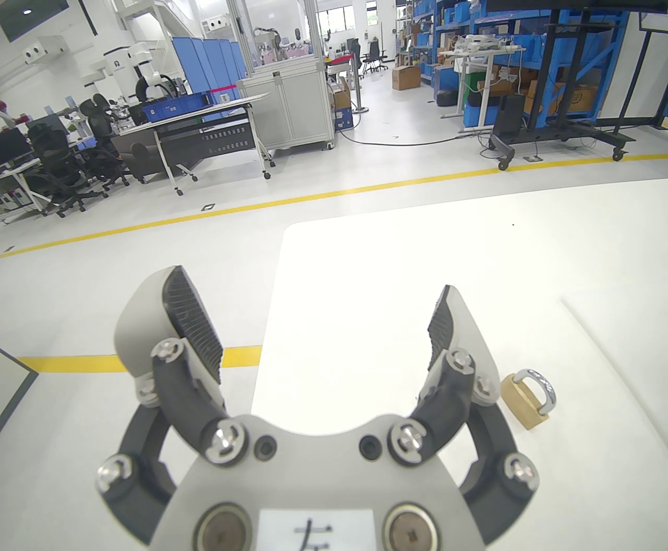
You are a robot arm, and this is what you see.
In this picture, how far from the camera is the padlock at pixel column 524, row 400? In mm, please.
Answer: Approximately 216 millimeters.
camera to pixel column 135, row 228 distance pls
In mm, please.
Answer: Approximately 2335 millimeters.
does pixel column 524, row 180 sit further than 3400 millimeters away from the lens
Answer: Nope.
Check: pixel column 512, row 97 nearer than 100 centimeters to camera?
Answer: Nope.
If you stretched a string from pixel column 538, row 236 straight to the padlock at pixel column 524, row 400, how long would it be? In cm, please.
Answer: Approximately 29.1 centimeters.
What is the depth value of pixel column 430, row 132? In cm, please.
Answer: Approximately 278.8 centimeters.
